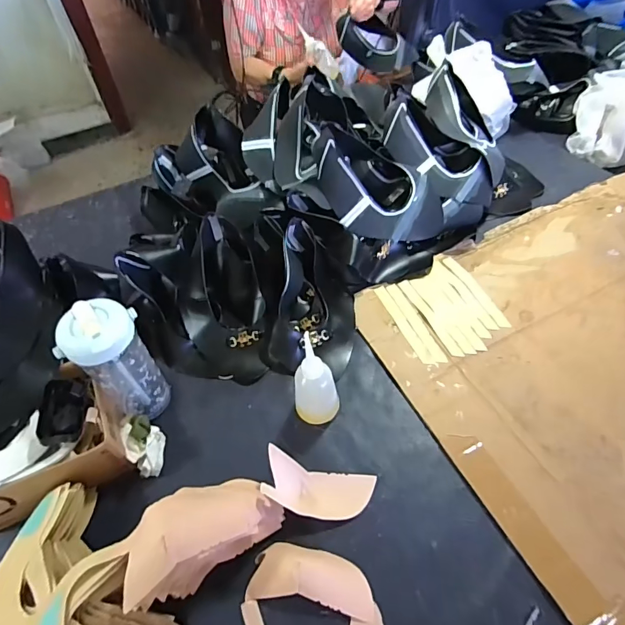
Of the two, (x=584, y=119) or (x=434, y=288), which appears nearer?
(x=434, y=288)

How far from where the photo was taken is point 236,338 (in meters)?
0.728

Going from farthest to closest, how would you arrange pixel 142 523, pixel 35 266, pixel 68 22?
pixel 68 22 > pixel 35 266 > pixel 142 523

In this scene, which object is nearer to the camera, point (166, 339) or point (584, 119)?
point (166, 339)

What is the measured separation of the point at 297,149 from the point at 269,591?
2.480ft

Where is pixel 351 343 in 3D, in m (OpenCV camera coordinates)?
(0.068, 0.053, 0.724)

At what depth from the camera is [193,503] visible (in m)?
0.491

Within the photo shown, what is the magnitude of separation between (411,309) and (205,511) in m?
0.468

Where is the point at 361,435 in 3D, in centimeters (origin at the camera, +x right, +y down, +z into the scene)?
(7.2, 18.2, 62.6)

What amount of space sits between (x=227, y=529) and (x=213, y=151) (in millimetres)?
809

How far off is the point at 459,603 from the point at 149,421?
0.473 metres

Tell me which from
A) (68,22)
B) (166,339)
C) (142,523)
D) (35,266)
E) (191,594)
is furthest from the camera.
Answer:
(68,22)

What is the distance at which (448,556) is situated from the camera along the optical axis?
52.0 cm

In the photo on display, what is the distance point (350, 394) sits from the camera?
26.37 inches

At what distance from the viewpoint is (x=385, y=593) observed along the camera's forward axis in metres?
0.500

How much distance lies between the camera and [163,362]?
0.734m

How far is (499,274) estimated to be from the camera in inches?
31.03

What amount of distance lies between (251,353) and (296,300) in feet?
0.419

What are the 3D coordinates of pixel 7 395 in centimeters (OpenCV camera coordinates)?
(-43.0, 11.8, 59.3)

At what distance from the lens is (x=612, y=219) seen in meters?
0.849

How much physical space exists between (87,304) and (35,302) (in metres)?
0.162

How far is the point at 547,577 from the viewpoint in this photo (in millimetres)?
493

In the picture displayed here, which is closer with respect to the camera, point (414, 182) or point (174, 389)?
point (174, 389)
